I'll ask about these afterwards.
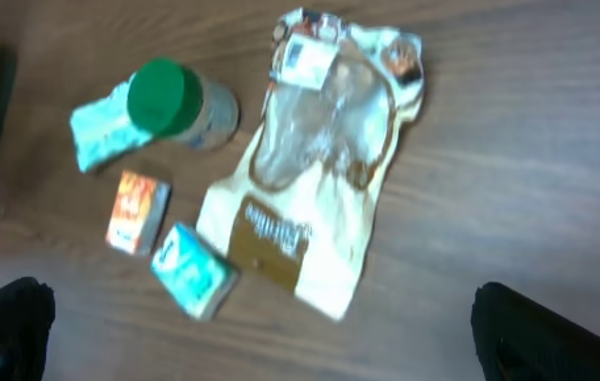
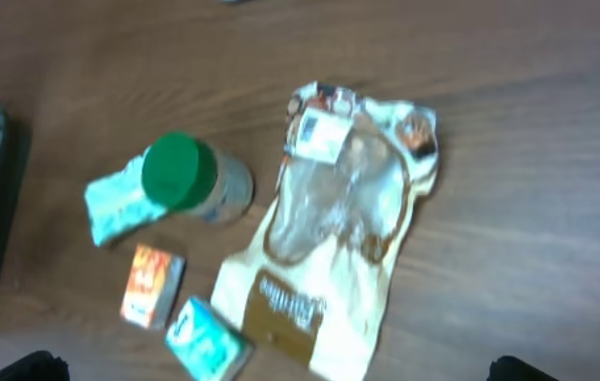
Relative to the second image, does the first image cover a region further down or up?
Down
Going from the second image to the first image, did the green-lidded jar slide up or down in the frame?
Up
